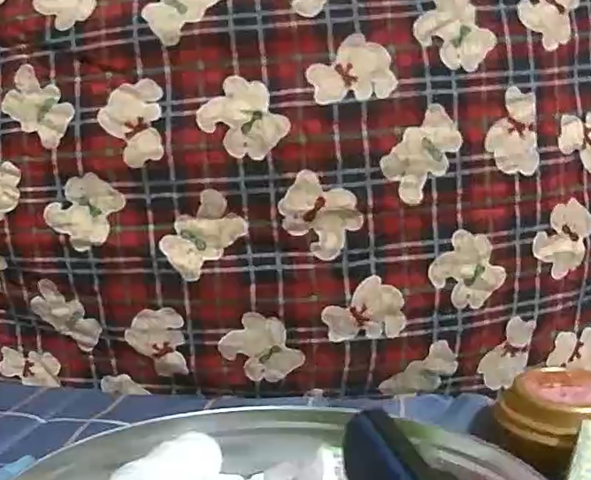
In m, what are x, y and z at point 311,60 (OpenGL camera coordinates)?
(0.020, 0.151, -0.446)

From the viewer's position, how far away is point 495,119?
0.46 meters

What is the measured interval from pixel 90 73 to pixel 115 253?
166 millimetres

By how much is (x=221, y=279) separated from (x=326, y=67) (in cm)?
20.4

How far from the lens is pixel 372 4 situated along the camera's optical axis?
0.44 m

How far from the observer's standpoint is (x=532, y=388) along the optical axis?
0.39 metres

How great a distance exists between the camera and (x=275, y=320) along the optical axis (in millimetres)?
476

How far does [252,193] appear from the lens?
17.91 inches

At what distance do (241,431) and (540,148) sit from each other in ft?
1.18

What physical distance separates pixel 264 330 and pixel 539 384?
24.7 cm

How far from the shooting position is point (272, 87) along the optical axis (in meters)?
0.45

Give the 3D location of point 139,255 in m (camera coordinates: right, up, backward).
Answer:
(-0.137, -0.014, -0.462)

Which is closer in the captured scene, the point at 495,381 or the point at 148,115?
the point at 148,115

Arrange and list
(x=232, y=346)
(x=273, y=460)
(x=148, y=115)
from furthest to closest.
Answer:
(x=232, y=346) > (x=148, y=115) > (x=273, y=460)

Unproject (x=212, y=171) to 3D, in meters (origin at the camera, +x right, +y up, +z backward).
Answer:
(-0.069, 0.057, -0.450)

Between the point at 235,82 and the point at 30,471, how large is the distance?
343 millimetres

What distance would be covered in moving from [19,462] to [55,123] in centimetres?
29.8

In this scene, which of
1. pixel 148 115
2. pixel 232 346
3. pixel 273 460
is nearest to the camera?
pixel 273 460

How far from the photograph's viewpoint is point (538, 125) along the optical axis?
46.0 centimetres

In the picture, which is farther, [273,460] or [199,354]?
[199,354]

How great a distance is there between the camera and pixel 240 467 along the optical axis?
32.3 cm

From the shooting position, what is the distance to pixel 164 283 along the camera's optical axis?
0.47 metres
